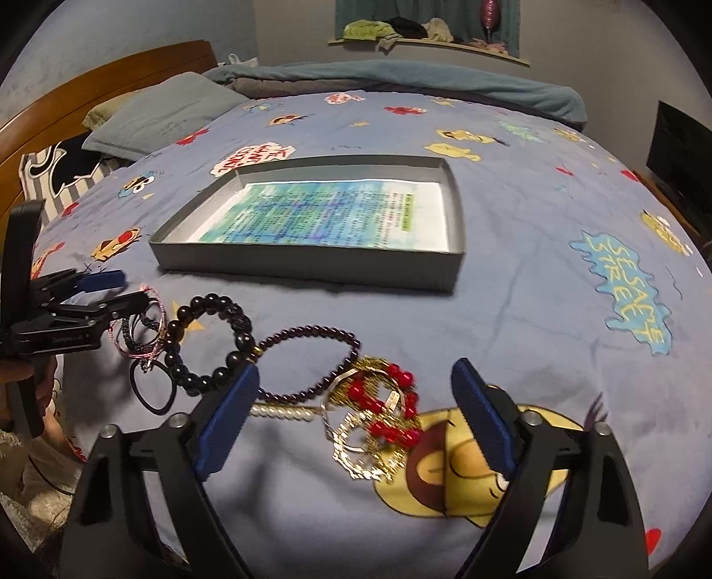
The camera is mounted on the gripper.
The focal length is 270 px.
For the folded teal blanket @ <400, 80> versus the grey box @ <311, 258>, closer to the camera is the grey box.
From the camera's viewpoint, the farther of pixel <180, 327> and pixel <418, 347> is pixel <180, 327>.
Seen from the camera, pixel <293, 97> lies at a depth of 89.1 centimetres.
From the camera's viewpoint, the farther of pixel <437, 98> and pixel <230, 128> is pixel <437, 98>.
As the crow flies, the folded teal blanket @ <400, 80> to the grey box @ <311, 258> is 112.3 centimetres.
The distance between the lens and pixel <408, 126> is 51.9 centimetres.
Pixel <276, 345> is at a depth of 17.3 centimetres.
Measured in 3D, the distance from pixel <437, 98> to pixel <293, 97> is 57.7 centimetres.
